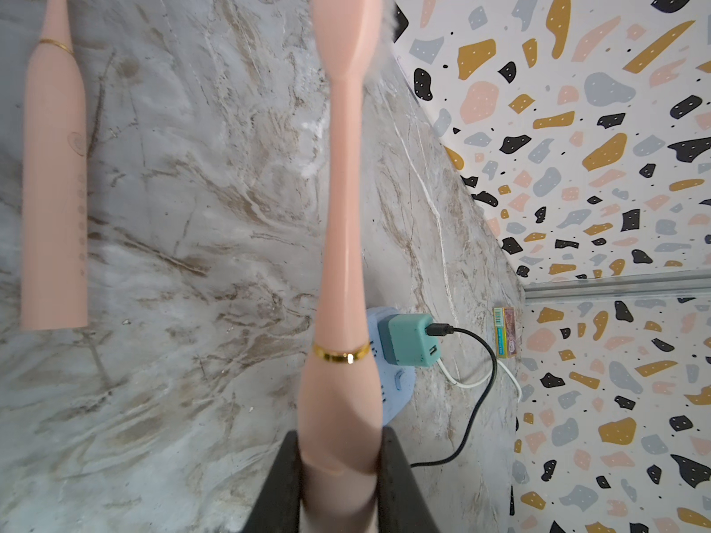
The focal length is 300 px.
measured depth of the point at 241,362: 0.213 metres.
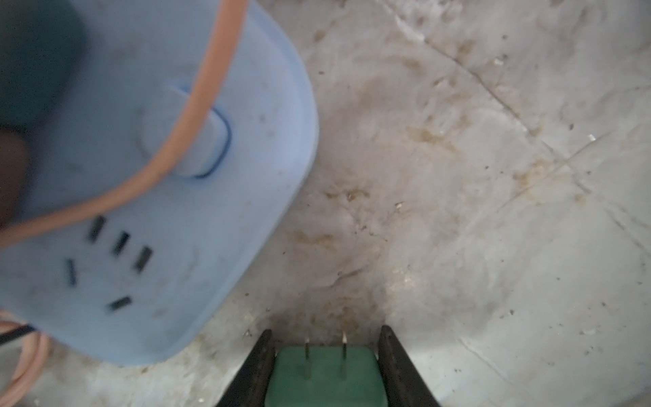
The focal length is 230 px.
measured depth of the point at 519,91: 0.077 metres.
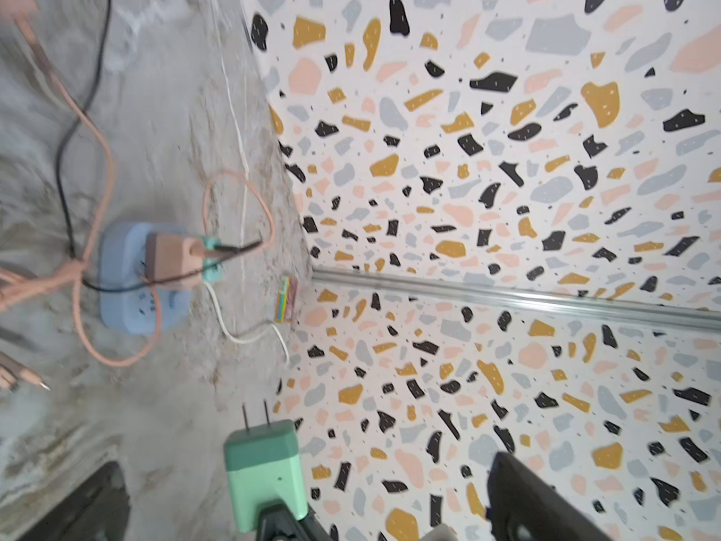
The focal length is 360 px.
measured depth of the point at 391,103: 0.591 metres.
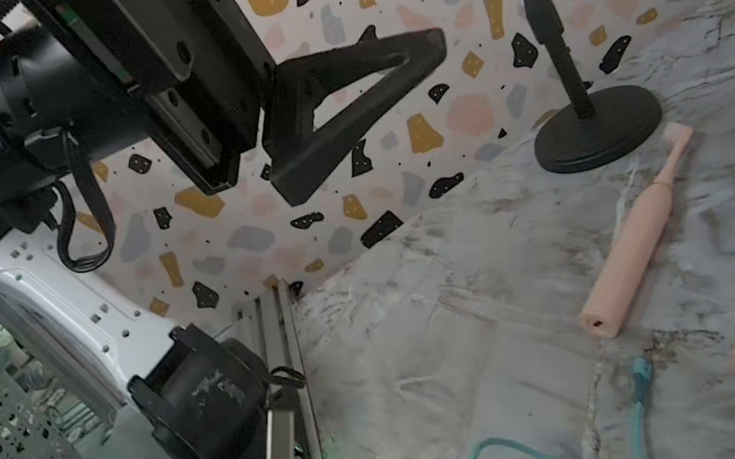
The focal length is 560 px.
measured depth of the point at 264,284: 0.749 metres.
